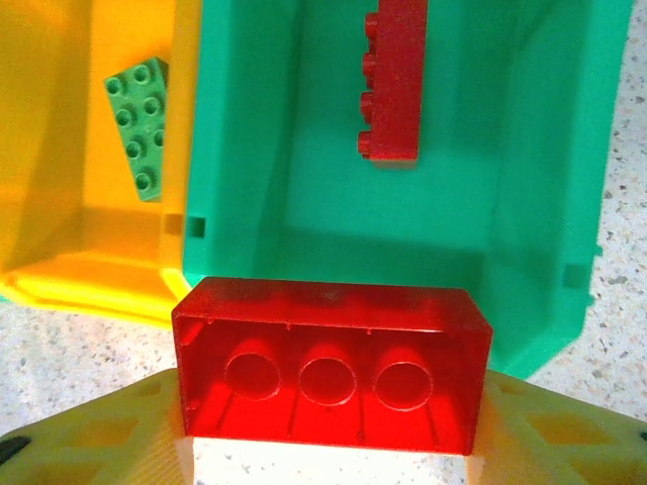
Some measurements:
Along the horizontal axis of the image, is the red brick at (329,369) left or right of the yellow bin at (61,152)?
right

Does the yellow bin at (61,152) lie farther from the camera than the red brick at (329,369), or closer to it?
farther

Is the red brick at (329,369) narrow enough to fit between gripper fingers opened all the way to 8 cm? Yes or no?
yes

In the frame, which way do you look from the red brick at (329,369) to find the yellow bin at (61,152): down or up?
up

